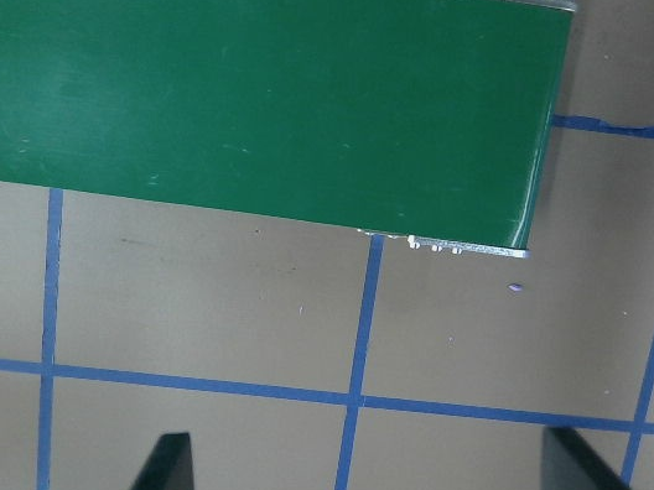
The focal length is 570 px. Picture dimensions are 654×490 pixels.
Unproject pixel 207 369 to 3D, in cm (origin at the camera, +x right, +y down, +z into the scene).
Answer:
(-9.6, 10.0, 46.1)

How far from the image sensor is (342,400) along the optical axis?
471mm

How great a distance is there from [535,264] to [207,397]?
283mm

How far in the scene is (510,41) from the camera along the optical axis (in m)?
0.35

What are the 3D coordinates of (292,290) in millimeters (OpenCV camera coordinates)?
(-27, 35, 450)

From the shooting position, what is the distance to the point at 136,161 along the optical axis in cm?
35.6

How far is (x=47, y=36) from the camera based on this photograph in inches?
13.45

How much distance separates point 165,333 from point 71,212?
118mm

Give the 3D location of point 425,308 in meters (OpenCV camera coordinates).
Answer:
(0.078, 0.051, 0.457)

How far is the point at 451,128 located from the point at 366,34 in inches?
3.10

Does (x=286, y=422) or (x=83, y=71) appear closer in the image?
(x=83, y=71)

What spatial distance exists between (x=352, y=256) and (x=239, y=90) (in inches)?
6.27

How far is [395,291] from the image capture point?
0.45 m

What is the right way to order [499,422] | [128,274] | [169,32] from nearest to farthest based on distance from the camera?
1. [169,32]
2. [128,274]
3. [499,422]

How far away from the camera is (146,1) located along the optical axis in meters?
0.34

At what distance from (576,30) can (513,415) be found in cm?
30.6

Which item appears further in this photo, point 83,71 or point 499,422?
point 499,422

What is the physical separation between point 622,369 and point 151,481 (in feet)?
1.48

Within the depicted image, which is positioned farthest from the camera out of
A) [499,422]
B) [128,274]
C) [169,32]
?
[499,422]

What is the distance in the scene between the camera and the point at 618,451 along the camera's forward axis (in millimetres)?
489

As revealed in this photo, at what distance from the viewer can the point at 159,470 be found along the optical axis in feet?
0.41

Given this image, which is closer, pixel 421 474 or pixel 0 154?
pixel 0 154

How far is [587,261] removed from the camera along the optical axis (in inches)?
17.84
